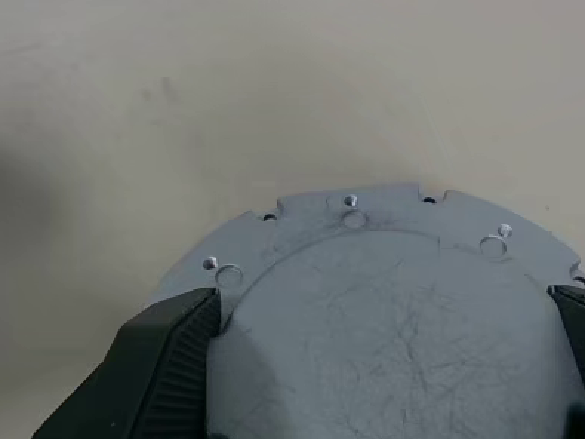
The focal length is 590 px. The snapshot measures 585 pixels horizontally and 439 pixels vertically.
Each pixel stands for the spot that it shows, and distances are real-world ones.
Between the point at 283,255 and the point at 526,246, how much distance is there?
4.3 cm

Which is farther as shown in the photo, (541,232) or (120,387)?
(541,232)

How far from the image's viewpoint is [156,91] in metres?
0.19

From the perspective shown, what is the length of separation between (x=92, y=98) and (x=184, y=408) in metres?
0.14

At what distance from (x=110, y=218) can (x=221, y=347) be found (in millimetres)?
83

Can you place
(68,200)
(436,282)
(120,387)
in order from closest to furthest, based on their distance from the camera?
(120,387)
(436,282)
(68,200)

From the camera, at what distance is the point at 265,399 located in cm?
8.2

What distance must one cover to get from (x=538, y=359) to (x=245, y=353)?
1.72 inches

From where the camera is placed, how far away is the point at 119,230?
158 millimetres

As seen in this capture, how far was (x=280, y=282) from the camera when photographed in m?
0.10

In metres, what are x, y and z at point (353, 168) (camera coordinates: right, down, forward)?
(0.018, -0.015, 0.169)

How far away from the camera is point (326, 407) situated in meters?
0.08

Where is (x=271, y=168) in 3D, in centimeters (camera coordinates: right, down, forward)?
(-0.6, -1.5, 17.0)

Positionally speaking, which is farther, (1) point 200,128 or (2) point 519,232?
(1) point 200,128

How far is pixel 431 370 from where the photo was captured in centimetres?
8.4

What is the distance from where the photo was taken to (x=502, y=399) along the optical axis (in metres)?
0.08

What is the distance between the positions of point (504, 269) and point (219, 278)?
48 mm

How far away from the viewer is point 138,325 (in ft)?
0.26

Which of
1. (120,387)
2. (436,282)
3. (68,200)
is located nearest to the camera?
(120,387)

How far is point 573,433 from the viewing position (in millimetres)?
80

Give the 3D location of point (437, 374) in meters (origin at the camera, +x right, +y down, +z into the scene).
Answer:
(0.021, 0.022, 0.083)
